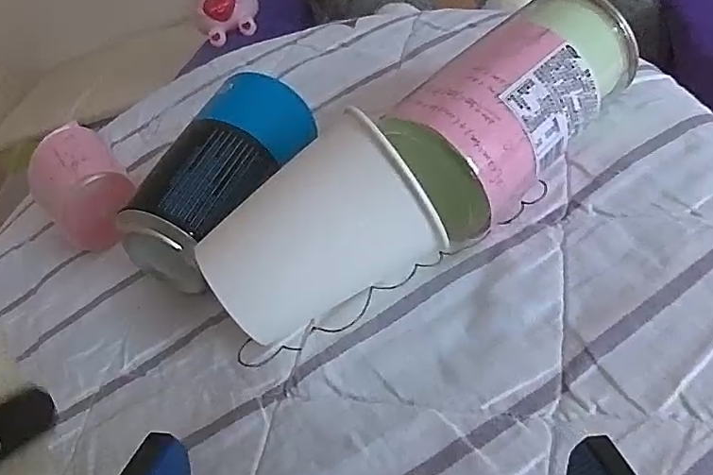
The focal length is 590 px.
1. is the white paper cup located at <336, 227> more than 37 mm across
Yep.
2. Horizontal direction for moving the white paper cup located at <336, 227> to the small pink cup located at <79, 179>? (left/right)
Left.
